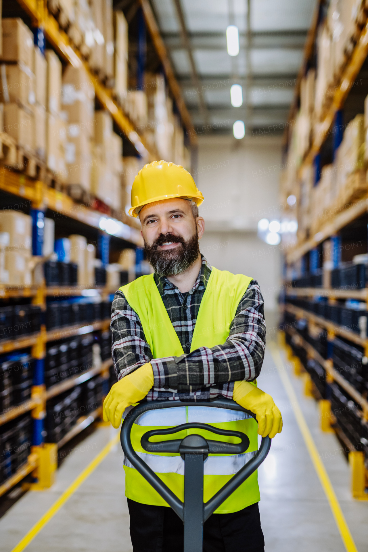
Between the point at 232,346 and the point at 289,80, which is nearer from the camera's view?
the point at 232,346

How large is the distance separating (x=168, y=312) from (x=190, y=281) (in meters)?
0.20

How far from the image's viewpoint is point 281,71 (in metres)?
11.6

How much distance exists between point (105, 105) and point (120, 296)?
4.42 meters

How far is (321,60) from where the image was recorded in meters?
6.55

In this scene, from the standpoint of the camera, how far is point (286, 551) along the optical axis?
10.2ft

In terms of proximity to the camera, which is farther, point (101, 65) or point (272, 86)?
point (272, 86)

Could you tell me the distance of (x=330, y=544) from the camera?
125 inches

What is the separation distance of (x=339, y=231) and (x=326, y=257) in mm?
631

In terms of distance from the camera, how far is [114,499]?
385cm

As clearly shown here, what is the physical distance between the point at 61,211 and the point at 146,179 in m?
2.52

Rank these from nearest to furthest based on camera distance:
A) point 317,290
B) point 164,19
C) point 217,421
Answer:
point 217,421 → point 317,290 → point 164,19

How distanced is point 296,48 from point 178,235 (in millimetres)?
10208

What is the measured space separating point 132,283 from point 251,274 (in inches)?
548

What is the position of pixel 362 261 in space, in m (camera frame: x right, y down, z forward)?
(1.69, -0.14, 4.23)

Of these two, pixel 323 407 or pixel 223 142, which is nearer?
pixel 323 407

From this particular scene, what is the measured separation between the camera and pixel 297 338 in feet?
33.2

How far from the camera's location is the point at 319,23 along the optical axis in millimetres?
7734

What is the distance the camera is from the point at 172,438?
184cm

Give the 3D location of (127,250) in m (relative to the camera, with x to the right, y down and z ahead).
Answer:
(-0.97, -0.44, 7.63)

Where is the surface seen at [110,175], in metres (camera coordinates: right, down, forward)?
(-0.97, -1.32, 5.85)

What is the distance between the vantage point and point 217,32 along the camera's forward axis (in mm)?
9875

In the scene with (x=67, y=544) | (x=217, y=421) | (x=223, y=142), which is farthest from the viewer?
(x=223, y=142)
